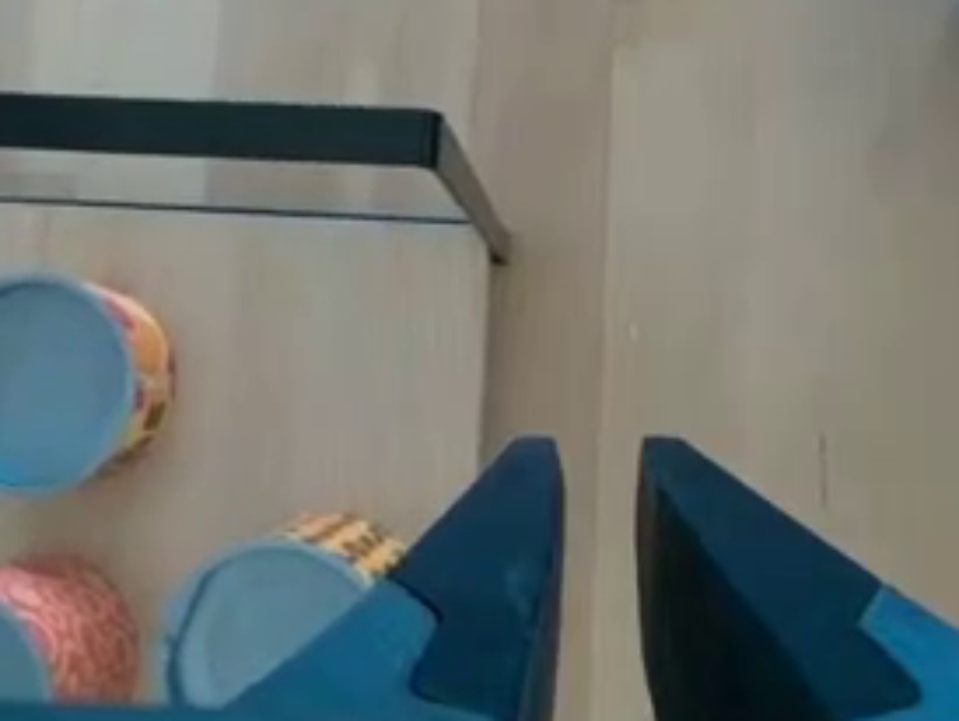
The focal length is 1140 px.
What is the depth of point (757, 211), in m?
0.383
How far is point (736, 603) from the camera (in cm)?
7.3
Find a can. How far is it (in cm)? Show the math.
Position in the image: (50, 348)
Endpoints: (49, 274), (49, 491)
Size in the image = 491 − 274 = 217 px
Real size ≈ 6.2 cm
Distance = focal length × real size / size in the image = 1140 × 6.2 / 217 = 32.6 cm
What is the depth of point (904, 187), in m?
0.378
